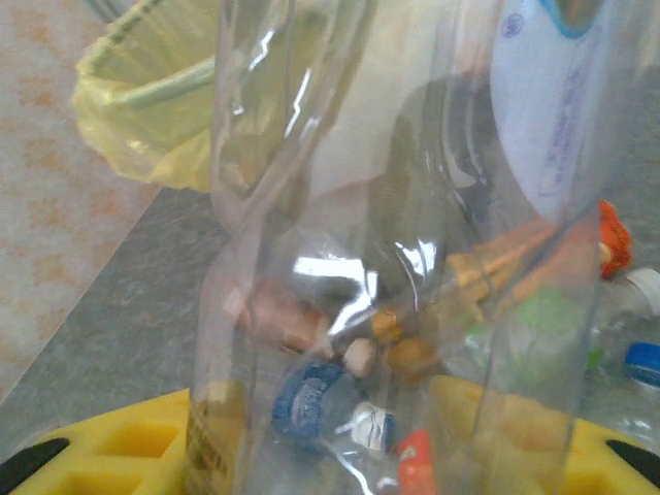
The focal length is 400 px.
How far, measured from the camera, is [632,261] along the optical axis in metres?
0.327

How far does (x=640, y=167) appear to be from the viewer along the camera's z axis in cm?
37.1

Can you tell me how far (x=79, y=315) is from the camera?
61.1cm

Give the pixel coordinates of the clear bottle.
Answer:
[413, 206]

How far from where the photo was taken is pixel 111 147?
0.254m

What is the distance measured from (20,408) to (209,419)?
0.650 meters

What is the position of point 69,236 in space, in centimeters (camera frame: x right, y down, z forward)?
(-45.6, -1.3, 68.8)

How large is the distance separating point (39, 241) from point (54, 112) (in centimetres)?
21.0

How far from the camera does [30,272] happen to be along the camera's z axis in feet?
2.117

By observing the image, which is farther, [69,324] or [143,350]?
[69,324]

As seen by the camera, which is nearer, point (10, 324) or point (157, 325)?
point (157, 325)

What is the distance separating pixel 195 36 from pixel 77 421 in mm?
460

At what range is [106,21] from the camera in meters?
0.680

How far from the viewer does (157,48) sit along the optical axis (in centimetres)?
34.5

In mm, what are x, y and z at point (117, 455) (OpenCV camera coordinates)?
(-33, 32, 61)

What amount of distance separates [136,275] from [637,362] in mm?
607

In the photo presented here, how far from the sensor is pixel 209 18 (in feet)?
1.213

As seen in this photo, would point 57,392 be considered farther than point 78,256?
No
